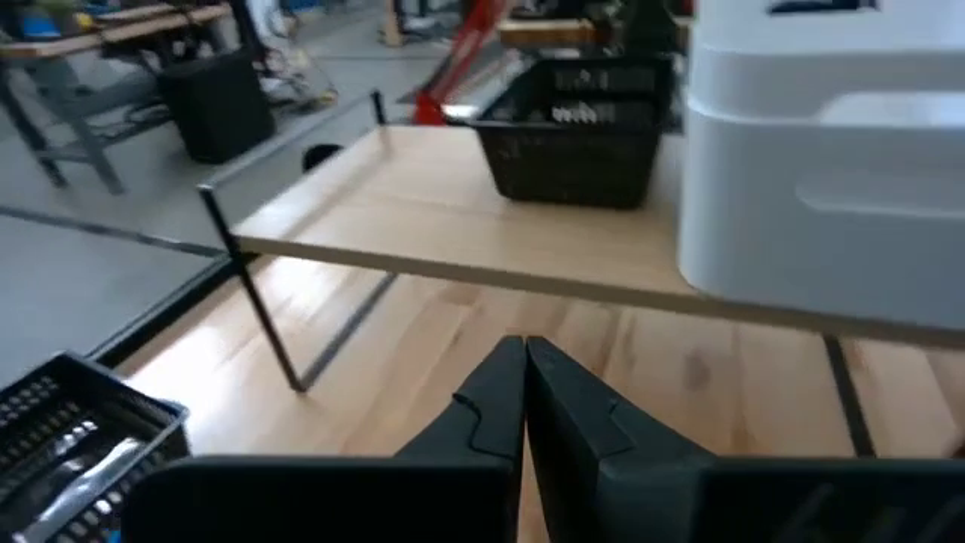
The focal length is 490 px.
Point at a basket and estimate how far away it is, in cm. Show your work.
Position in the image: (570, 127)
Edges: (477, 131), (661, 131)
Size in the image = 661 - 477 = 184 px
True size ~ 10.3 cm
Depth = focal length * true size / size in the image = 490 * 10.3 / 184 = 27.4 cm
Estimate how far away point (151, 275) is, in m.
2.148
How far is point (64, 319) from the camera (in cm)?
193.3
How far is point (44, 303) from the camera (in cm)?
203.6
